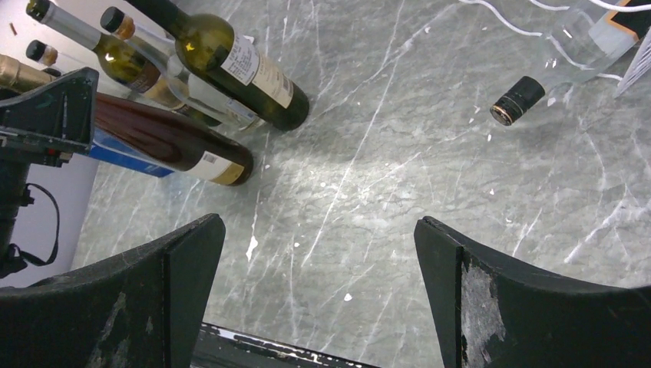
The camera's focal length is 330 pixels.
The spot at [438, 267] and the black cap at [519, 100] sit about twenty-nine centimetres from each other.
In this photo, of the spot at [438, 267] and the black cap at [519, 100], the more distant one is the black cap at [519, 100].
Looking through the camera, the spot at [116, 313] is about eight centimetres away.
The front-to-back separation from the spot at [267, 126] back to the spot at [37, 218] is thirteen centimetres.
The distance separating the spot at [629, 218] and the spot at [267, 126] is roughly forty-eight centimetres.
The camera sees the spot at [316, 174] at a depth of forty-nine centimetres.
